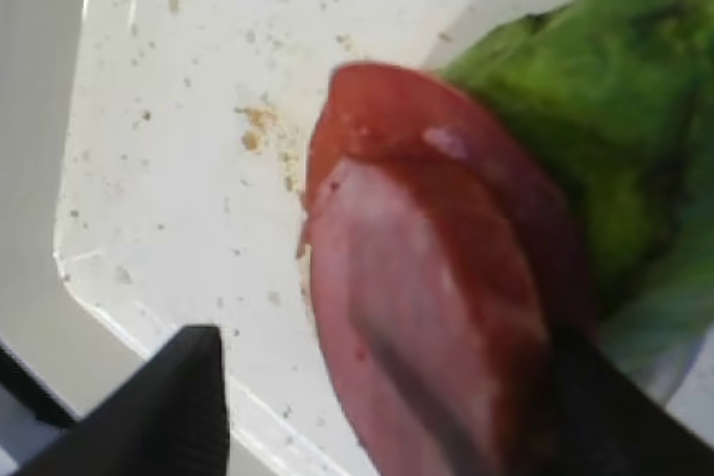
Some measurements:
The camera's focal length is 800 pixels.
1. Which horizontal and vertical shift centers the end effector on the tomato slice @ [386, 110]?
A: right by 0.1 centimetres, down by 3.3 centimetres
B: right by 0.1 centimetres, up by 3.3 centimetres
B
2. Report the depth value at the meat patty @ [434, 335].
A: 11.0 centimetres
B: 53.4 centimetres
C: 117.3 centimetres
D: 24.3 centimetres
A
3. how far do I still have to push forward to be even with the tomato slice @ [386, 110]
A: 3.2 centimetres
B: 4.5 centimetres
A
4. how far to strafe and how far to raise or lower to aim at the meat patty @ [434, 335]
Report lengths in centimetres.
right by 0.7 centimetres, up by 1.2 centimetres
